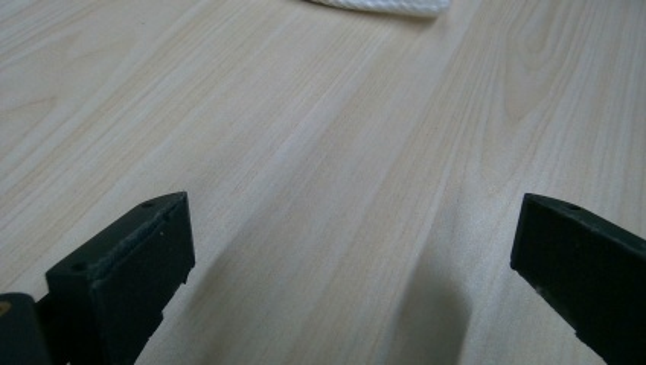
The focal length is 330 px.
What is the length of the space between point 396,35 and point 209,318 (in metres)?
0.151

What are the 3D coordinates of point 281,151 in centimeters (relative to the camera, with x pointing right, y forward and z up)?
(-1.6, 12.9, 1.2)

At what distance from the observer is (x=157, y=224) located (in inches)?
2.77

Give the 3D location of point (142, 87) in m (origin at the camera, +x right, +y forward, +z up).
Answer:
(-0.075, 0.138, 0.040)

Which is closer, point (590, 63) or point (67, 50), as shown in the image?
point (67, 50)

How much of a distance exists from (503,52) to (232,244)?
6.28 inches

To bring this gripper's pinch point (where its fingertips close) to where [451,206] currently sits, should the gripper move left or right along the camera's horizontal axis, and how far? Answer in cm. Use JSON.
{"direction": "right", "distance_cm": 3.8}

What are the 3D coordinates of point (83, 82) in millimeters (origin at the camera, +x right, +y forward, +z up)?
(-100, 136, 41)

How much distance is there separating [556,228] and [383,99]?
0.088 meters

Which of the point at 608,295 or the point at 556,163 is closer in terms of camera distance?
the point at 608,295

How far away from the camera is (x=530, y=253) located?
84mm

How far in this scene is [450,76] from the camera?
154 millimetres

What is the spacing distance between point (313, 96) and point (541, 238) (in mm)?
99

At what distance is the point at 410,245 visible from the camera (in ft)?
0.377

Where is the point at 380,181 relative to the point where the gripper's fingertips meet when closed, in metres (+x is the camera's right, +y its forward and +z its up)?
(0.012, 0.013, 0.007)

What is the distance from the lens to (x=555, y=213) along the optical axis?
76mm

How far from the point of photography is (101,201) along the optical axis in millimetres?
113

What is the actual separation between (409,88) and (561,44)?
0.312 feet

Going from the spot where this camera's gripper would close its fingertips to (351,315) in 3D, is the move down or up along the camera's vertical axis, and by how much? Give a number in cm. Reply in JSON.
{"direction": "down", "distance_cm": 3.5}

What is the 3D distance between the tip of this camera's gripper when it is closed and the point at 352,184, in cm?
1.3

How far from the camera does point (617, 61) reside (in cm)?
16.9

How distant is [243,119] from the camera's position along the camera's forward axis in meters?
0.134

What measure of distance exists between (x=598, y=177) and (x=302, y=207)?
4.81 inches

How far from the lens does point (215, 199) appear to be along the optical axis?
0.384 ft

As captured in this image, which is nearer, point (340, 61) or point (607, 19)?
point (340, 61)

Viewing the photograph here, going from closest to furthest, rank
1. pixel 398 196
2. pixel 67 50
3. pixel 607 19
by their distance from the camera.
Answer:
pixel 398 196 → pixel 67 50 → pixel 607 19

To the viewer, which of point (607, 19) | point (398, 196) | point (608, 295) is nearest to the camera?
point (608, 295)
